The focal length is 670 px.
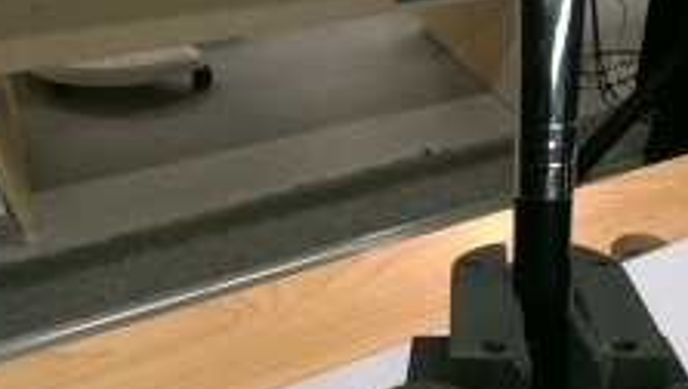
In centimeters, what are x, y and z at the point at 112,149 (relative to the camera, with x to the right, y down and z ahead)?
(-51.3, -9.6, 165.4)

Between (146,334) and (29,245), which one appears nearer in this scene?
(146,334)

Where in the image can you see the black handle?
(541, 356)

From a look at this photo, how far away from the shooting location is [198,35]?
1.33 metres

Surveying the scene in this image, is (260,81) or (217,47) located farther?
(217,47)

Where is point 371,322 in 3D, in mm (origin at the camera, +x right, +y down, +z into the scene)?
(17, 76, 395)

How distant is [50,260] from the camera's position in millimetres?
1372

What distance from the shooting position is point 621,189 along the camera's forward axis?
489 millimetres

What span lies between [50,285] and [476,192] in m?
0.86

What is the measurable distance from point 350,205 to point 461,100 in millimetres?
508

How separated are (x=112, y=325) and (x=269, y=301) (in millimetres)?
910

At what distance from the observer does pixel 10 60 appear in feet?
4.10

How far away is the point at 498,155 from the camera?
5.248 feet

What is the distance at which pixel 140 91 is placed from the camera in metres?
1.86

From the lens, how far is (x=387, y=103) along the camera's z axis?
178.4 centimetres

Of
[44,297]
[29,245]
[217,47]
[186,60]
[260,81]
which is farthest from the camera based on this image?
[217,47]

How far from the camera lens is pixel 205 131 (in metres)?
1.70

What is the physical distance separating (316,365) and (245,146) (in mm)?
1306
